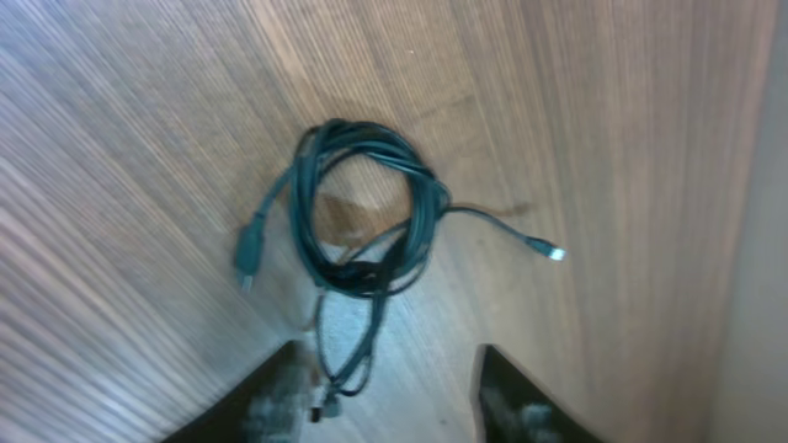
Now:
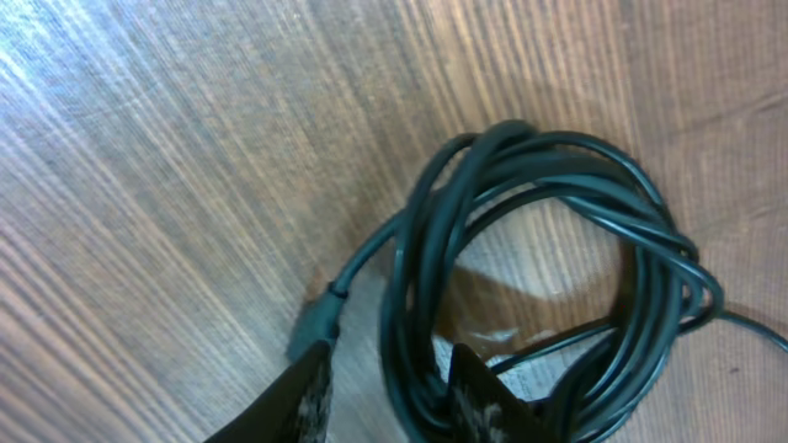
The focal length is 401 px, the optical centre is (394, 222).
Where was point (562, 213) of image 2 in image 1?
[371, 162]
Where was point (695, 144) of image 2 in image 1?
[427, 123]
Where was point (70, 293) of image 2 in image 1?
[88, 244]
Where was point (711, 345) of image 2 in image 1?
[465, 228]
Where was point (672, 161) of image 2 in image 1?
[419, 132]
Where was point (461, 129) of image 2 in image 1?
[311, 125]
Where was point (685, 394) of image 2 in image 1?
[461, 260]
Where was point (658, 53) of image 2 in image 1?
[398, 82]
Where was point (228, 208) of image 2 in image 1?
[190, 179]
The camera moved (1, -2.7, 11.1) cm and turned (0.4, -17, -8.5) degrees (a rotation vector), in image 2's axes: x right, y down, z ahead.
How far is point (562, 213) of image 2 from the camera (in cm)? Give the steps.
Same point in image 1: (371, 162)
Lens distortion: small
Corrected for the turn = (371, 162) rotated by (-0.4, 17, 8.5) degrees = (501, 169)
Shift in x = 501 − 562 = -61 px
Pixels from centre = 501 − 394 = 107 px
Depth = (focal length × move right − pixels from centre × move ahead) ÷ shift = (401 × 1 − 107 × 11.1) ÷ (-61) = (401 − 1187.7) ÷ (-61) = -786.7 ÷ (-61) = 12.9 cm
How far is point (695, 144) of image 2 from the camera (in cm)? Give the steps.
Same point in image 1: (427, 123)
Lens distortion: small
Corrected for the turn = (427, 123) rotated by (-0.4, 17, 8.5) degrees = (569, 134)
Shift in x = 569 − 695 = -126 px
Pixels from centre = 569 − 394 = 175 px
Depth = (focal length × move right − pixels from centre × move ahead) ÷ shift = (401 × 1 − 175 × 11.1) ÷ (-126) = (401 − 1942.5) ÷ (-126) = -1541.5 ÷ (-126) = 12.2 cm
